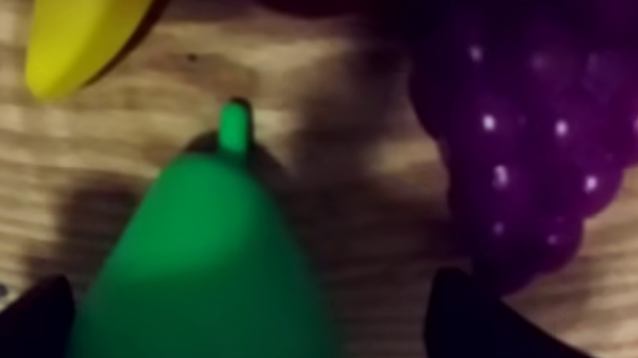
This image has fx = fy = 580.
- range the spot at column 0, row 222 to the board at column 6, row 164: 1.7 cm.
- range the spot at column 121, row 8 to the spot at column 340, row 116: 5.9 cm.
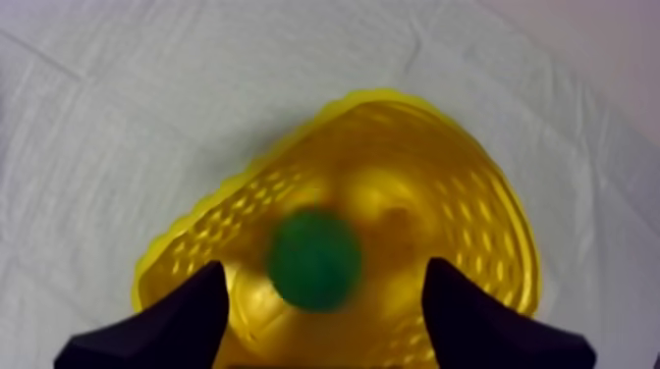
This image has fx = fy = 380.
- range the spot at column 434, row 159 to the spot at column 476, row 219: 5.0 cm.
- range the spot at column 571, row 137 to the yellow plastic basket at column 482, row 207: 17.3 cm.
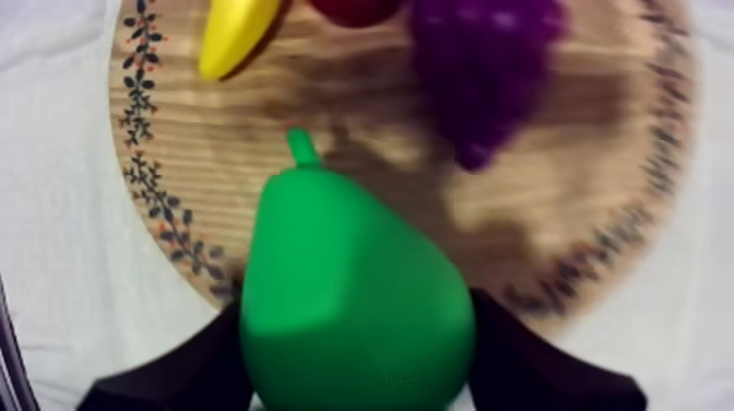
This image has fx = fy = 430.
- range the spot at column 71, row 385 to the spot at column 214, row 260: 16.2 cm.
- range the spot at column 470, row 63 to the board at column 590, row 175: 8.3 cm.
